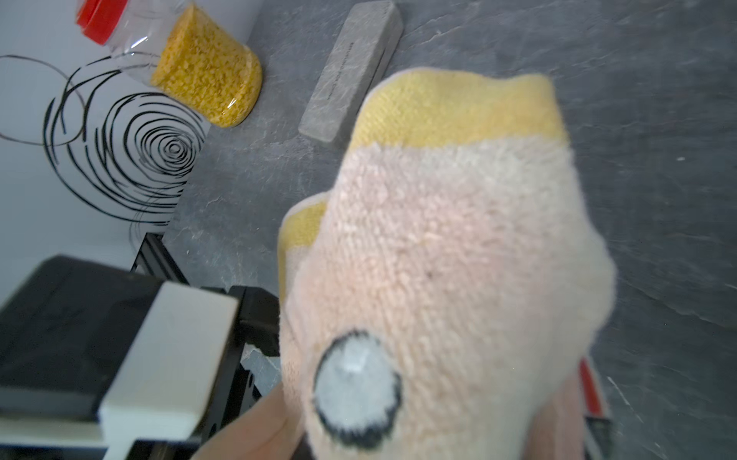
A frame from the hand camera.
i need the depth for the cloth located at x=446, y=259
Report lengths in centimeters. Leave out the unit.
5.2
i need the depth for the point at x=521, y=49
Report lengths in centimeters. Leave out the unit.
23.0
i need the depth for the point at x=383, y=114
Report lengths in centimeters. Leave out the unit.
6.3
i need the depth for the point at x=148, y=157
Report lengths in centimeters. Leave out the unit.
52.0
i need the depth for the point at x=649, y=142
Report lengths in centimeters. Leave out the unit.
17.3
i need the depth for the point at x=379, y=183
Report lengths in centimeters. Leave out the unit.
5.9
